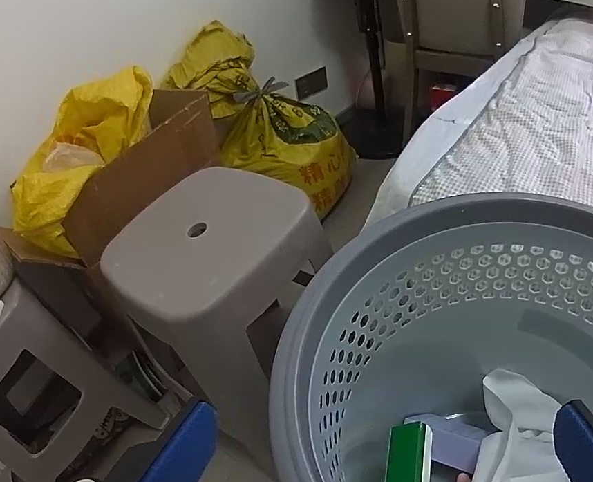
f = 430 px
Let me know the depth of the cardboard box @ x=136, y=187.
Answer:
About 75.8 cm.
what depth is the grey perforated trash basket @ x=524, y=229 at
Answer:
I'd say 25.4 cm.
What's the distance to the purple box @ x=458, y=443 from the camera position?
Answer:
That's 31.6 cm.
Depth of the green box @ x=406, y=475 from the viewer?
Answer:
It's about 25.3 cm away.
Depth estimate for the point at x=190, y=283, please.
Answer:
I'd estimate 53.3 cm.
